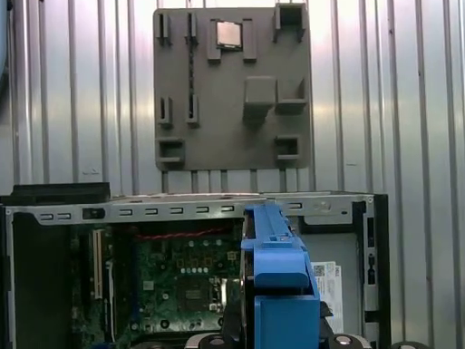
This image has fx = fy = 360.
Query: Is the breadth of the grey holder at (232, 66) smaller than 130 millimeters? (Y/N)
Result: N
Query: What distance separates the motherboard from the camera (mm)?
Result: 466 millimeters
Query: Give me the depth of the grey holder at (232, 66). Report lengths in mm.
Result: 483 millimeters
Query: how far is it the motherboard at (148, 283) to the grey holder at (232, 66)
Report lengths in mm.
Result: 307 millimeters
